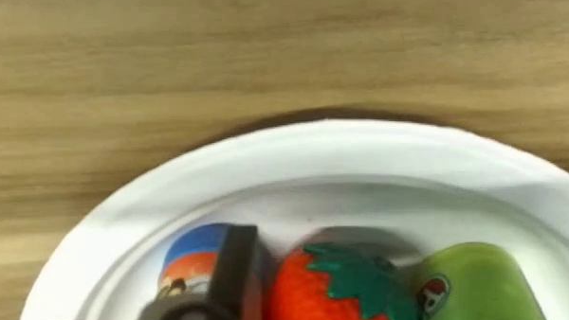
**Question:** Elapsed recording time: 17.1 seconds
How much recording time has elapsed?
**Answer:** 17.1 seconds

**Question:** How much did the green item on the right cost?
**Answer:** Can't tell from the photo

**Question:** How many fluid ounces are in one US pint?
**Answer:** 16 fluid ounces

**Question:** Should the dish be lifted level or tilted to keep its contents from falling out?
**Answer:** Level

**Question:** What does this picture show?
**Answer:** A white dish on a wood-grain surface holds a red item with a green leafy top, a green item and a blue and orange item, with a dark gripper part in front.

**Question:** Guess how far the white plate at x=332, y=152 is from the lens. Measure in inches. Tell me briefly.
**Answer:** About 7.5 in from the camera.

